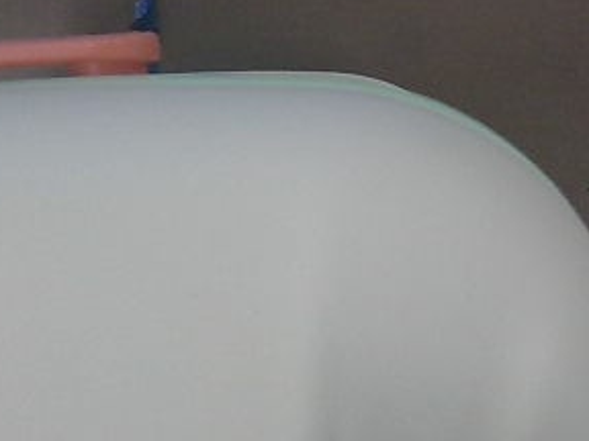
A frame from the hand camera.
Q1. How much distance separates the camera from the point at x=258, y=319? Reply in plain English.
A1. Measured from the camera, the point at x=258, y=319 is 14.4 centimetres away.

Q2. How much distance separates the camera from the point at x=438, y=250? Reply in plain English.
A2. Measured from the camera, the point at x=438, y=250 is 14.3 centimetres away.

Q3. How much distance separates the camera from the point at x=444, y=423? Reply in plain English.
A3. Measured from the camera, the point at x=444, y=423 is 14.4 centimetres away.

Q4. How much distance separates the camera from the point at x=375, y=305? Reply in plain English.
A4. Measured from the camera, the point at x=375, y=305 is 14.3 centimetres away.

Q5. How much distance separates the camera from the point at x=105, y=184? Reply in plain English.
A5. Measured from the camera, the point at x=105, y=184 is 14.6 centimetres away.

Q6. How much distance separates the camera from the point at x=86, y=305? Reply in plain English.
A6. Measured from the camera, the point at x=86, y=305 is 14.5 centimetres away.

